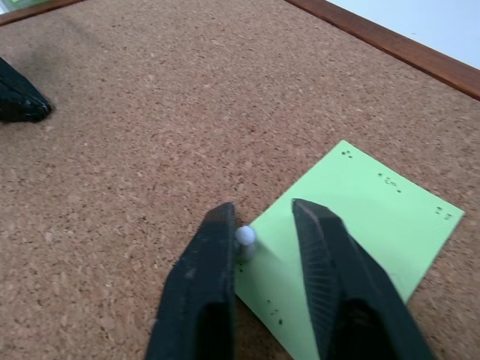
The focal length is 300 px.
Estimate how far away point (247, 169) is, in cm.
12.4
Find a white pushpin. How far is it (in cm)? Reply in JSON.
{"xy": [245, 236], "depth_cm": 10.0}
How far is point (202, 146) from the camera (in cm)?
13.4
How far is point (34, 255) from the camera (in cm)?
10.7
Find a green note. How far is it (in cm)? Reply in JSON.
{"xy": [400, 223], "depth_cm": 10.3}
